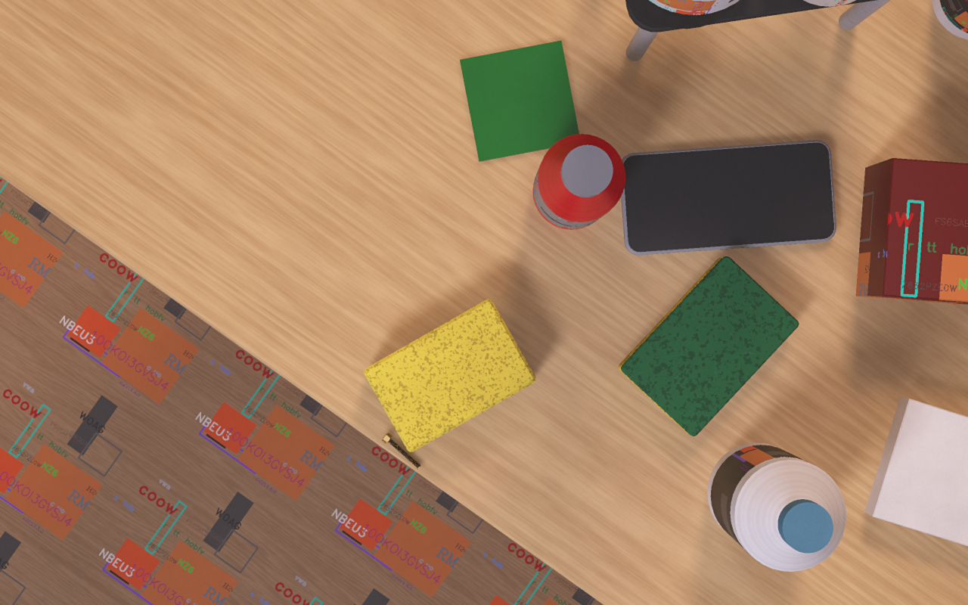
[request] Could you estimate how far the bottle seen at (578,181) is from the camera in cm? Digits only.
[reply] 80.2
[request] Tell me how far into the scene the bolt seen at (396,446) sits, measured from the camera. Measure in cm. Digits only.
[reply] 94.5
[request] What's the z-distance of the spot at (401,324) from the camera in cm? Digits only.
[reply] 95.0
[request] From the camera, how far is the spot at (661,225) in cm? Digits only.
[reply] 94.2
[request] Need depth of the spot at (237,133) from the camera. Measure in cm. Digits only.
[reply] 95.0
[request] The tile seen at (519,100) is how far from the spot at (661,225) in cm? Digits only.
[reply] 13.2
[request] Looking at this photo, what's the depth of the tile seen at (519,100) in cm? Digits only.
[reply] 94.7
